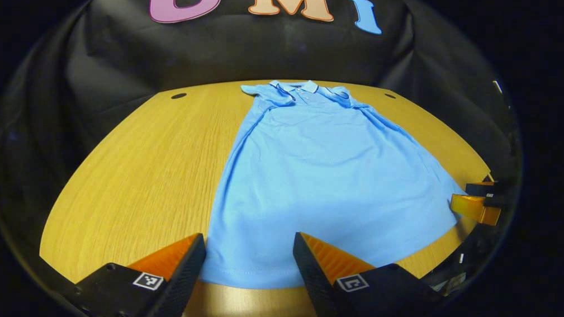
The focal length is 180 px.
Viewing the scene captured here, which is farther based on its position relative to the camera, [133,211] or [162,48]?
[162,48]

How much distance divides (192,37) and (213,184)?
0.606 m

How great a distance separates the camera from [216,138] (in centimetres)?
27.4

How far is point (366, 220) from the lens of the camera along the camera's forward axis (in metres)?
0.167

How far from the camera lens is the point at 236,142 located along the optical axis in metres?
0.259

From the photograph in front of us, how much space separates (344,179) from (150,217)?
23.4 cm

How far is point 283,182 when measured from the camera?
204mm

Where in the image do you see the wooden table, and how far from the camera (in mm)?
(142, 185), 180 mm

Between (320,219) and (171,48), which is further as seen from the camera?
(171,48)

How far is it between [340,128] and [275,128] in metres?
0.121

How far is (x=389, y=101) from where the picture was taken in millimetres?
546

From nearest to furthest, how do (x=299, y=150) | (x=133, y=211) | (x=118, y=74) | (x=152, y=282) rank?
1. (x=152, y=282)
2. (x=133, y=211)
3. (x=299, y=150)
4. (x=118, y=74)

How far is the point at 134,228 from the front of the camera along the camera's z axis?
0.425ft

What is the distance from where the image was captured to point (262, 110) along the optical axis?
1.112ft

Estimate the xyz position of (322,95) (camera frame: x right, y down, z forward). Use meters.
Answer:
(0.122, -0.203, 0.474)

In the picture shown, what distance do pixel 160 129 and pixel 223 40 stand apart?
44.2cm

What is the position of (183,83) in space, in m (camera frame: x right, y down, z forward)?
(-0.359, -0.337, 0.551)

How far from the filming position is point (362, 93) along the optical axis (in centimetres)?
58.4
